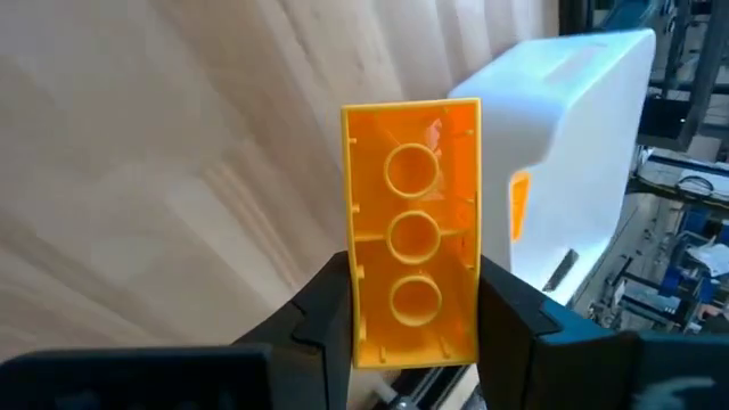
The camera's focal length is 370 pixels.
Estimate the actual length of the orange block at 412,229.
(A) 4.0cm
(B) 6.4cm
(B)
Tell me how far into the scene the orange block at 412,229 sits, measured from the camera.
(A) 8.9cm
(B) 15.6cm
(A)
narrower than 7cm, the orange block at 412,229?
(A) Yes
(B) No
(A)
